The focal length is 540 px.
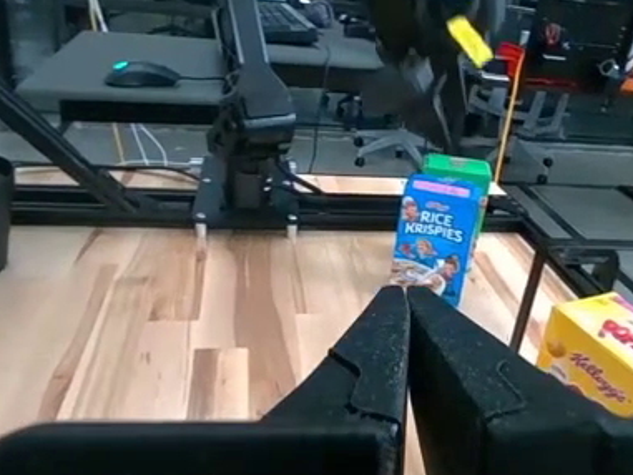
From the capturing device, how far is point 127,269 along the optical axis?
58.1 cm

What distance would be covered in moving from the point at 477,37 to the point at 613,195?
351.0 cm

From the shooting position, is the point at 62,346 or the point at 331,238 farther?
the point at 331,238

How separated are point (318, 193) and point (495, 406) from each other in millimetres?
705

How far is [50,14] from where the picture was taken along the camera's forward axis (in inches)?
139.53

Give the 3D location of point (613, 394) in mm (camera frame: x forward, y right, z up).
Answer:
(238, 136, -72)

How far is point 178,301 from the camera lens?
21.18 inches

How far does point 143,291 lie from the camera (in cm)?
54.8

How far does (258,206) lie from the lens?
2.216ft

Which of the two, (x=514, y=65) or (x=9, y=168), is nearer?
(x=9, y=168)

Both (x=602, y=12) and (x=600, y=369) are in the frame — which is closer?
(x=600, y=369)

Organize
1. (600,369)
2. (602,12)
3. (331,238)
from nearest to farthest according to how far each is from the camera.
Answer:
(600,369) < (331,238) < (602,12)

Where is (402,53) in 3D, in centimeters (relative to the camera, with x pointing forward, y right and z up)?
(44.2, 7.3, 15.4)

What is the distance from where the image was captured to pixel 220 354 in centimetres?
47.2

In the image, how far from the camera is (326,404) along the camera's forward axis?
6.2 cm

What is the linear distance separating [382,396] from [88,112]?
104.2cm

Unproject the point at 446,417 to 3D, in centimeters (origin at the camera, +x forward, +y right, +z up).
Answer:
(7.4, 1.8, -2.5)

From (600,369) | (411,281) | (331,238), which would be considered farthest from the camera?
(331,238)

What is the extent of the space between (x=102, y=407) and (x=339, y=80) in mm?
804

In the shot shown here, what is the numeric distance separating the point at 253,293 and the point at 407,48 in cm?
28.1

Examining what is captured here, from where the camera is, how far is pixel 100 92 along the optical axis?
98.2 centimetres

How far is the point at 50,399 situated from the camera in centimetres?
41.6

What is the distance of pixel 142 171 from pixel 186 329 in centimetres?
38.8
